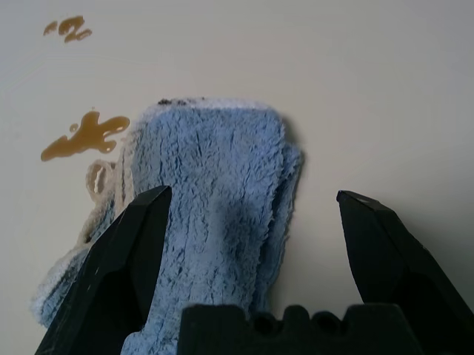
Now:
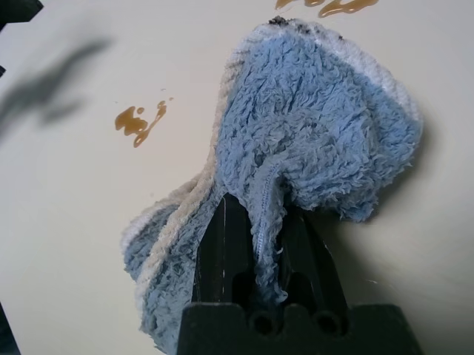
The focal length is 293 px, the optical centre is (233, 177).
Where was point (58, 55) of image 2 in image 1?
out of view
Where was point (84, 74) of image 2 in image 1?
out of view
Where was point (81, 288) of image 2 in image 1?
out of view
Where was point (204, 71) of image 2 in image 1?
out of view
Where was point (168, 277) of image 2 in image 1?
out of view
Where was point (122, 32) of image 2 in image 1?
out of view
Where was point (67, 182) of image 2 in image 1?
out of view
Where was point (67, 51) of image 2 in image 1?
out of view
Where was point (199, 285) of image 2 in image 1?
on the gripper
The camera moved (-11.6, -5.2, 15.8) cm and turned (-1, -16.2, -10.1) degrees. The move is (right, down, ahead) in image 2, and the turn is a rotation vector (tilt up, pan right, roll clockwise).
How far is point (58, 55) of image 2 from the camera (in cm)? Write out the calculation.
Match in image 1: out of view, so can't triangulate
Depth ≈ 36.9 cm
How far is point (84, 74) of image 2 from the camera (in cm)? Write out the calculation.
Match in image 1: out of view, so can't triangulate
Depth ≈ 30.4 cm
